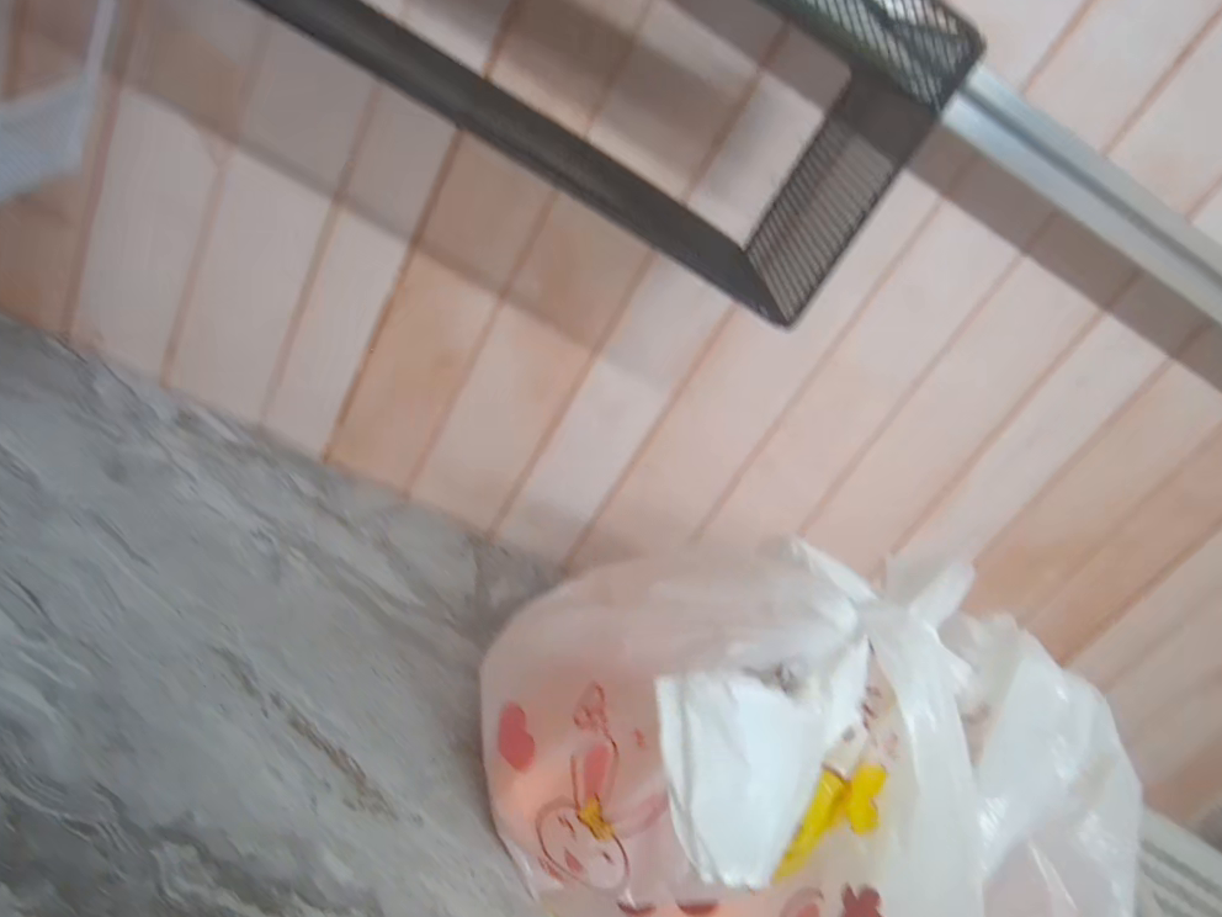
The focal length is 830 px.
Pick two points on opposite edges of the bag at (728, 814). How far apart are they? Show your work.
True size ≈ 30.9 cm
Edges: (492, 802), (1134, 835)
Size in the image = √((1134 − 492)² + (835 − 802)²) = 643 px
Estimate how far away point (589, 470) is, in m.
0.589
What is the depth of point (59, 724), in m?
0.356
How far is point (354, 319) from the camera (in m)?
0.518
